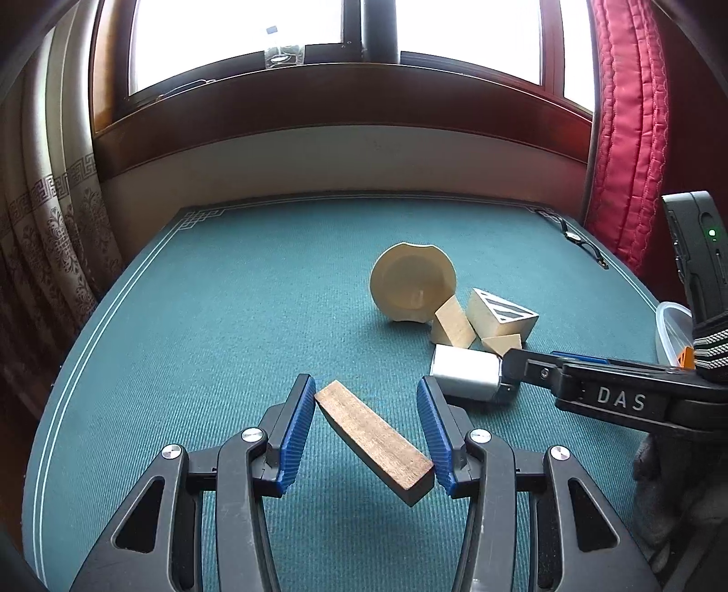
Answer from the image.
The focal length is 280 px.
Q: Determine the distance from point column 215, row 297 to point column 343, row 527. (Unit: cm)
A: About 22.4 cm
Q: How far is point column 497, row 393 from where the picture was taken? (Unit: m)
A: About 0.155 m
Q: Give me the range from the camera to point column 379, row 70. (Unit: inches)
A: About 13.1 in
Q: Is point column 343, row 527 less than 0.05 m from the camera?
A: No
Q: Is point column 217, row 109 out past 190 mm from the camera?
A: Yes
